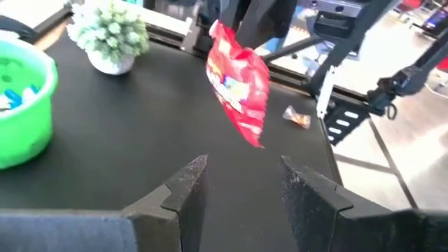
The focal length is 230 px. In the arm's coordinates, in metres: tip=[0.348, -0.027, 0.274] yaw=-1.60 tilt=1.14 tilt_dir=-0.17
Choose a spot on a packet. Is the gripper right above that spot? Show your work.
Packet: pixel (239, 81)
Going straight down, the gripper lands: below the picture
Offset right in the picture ≈ -0.004 m
Offset up in the picture ≈ 0.059 m
Picture right, in the arm's axes = (cos(yaw), sin(yaw)) = (cos(-1.60), sin(-1.60)) = (-0.029, -1.000)
Picture up, in the arm's axes = (-sin(yaw), cos(yaw)) = (1.000, -0.029)
Move = offset right × picture right + offset up × picture up = -0.004 × (-0.029, -1.000) + 0.059 × (1.000, -0.029) = (0.059, 0.002) m
New position = tip + move = (0.348, -0.027) + (0.059, 0.002) = (0.407, -0.025) m
Length of the move = √(0.059² + 0.002²) = 0.059 m
Lined up (within 0.02 m)? 0.059 ≥ 0.02, so no
